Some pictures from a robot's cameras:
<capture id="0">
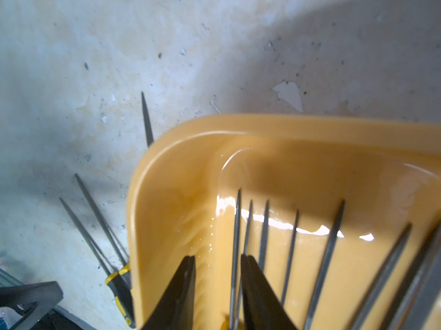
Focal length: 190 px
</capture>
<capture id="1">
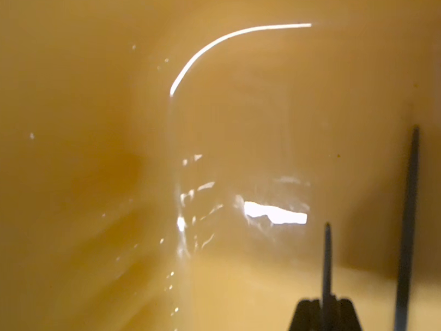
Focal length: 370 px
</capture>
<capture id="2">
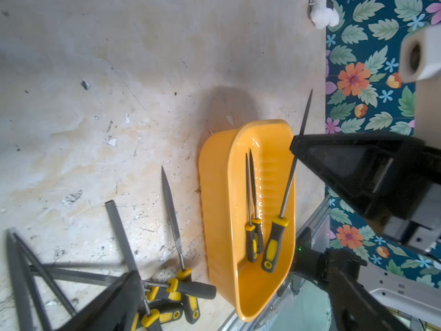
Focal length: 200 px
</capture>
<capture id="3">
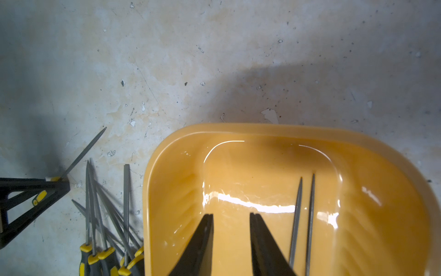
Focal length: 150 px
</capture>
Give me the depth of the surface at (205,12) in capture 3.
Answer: The surface at (205,12) in capture 3 sits 6.0 inches from the camera.
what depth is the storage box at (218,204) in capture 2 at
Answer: Measured from the camera, the storage box at (218,204) in capture 2 is 9.2 inches away.
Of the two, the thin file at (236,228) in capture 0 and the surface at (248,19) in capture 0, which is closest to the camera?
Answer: The thin file at (236,228) in capture 0 and the surface at (248,19) in capture 0 differ in depth, and the closer of them is the surface at (248,19) in capture 0.
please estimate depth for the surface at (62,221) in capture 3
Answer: The camera depth at the surface at (62,221) in capture 3 is 9.4 inches.
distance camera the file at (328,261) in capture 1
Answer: Along the camera's viewing axis, the file at (328,261) in capture 1 is 4.3 inches out.
